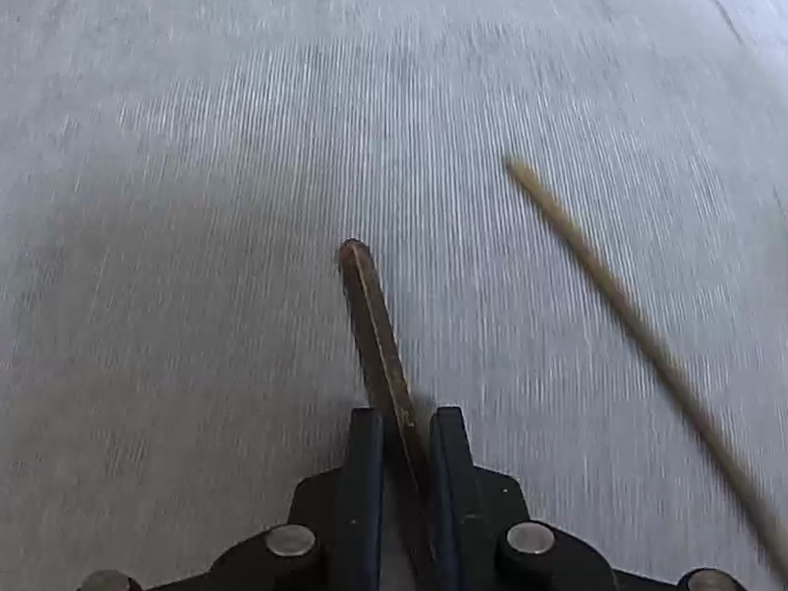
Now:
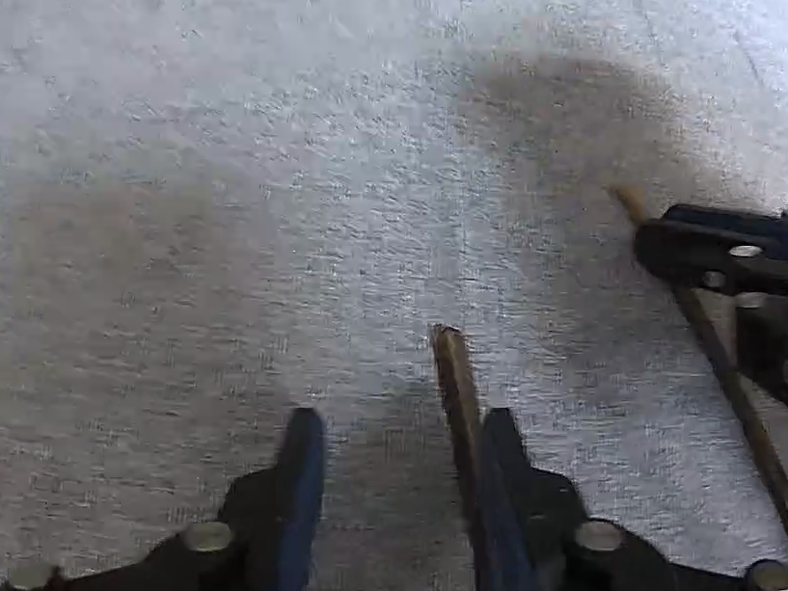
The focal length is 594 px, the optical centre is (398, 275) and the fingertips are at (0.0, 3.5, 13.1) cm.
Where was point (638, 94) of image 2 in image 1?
[575, 58]
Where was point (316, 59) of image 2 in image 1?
[202, 62]
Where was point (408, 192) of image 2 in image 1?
[286, 192]
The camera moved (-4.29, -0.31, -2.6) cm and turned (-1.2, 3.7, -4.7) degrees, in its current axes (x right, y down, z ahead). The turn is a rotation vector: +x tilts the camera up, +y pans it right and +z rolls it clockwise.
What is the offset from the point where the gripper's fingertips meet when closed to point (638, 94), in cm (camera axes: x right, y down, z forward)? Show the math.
Match in image 1: (575, 58)
Lens distortion: too large to triangulate
Depth by eye ~ 23.2 cm
Right of the camera ~ 10.3 cm
Down from the camera ~ -7.8 cm
From the fingertips = (right, down, depth) - fingertips = (10.3, -7.8, 23.2) - (0.0, 3.5, 13.1) = (10.3, -11.3, 10.1) cm
Would closing now pinch that exact spot? no
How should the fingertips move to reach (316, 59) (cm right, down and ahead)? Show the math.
Match in image 1: (202, 62)
Lens distortion: too large to triangulate
Depth by eye ~ 20.6 cm
Right of the camera ~ -3.0 cm
Down from the camera ~ -7.9 cm
From the fingertips = (right, down, depth) - fingertips = (-3.0, -7.9, 20.6) - (0.0, 3.5, 13.1) = (-3.0, -11.4, 7.5) cm
Would closing now pinch that exact spot? no
